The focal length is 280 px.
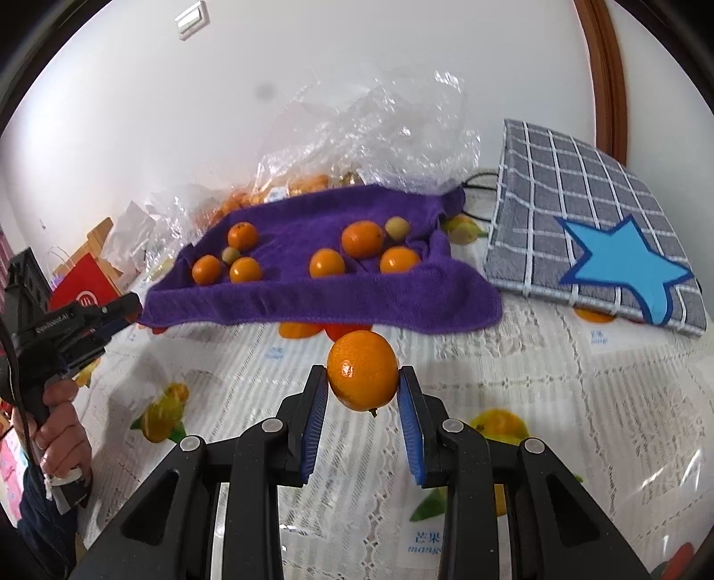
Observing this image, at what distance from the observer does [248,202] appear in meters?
0.49

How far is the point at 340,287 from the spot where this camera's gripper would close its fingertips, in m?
0.09

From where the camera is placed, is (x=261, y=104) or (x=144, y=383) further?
(x=261, y=104)

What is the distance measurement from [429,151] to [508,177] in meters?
0.11

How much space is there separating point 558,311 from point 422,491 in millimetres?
158

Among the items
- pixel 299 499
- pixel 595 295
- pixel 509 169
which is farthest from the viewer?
pixel 509 169

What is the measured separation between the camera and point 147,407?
0.18 metres

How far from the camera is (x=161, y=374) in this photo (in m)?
0.21

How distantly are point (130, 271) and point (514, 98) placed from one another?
1043mm

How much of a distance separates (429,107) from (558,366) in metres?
0.30

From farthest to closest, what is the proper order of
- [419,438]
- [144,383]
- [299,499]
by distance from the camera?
[144,383] > [299,499] > [419,438]

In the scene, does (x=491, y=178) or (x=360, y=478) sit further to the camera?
(x=491, y=178)

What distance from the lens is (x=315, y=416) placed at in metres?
0.09

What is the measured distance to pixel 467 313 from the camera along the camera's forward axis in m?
0.18

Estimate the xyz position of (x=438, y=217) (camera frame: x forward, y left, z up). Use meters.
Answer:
(0.242, -0.072, 0.081)

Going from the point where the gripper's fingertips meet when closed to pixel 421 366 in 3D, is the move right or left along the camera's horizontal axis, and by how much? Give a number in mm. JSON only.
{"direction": "right", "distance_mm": 37}

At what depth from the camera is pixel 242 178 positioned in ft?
1.82

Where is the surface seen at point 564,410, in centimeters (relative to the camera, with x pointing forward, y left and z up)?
(11.9, -11.8, -6.2)

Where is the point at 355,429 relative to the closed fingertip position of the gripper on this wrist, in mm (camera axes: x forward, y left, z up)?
(19, 5, -36)

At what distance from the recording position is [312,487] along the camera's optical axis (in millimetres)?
123

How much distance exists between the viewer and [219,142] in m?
0.50

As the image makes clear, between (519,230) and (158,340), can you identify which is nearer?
(519,230)

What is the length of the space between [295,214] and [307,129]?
18.9 cm

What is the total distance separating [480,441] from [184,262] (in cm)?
38.4

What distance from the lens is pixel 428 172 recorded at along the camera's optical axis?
0.31m

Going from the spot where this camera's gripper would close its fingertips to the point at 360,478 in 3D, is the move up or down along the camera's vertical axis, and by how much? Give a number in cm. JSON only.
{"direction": "down", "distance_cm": 5.5}

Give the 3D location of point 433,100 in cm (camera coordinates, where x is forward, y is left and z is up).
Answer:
(25.1, -8.4, 23.9)
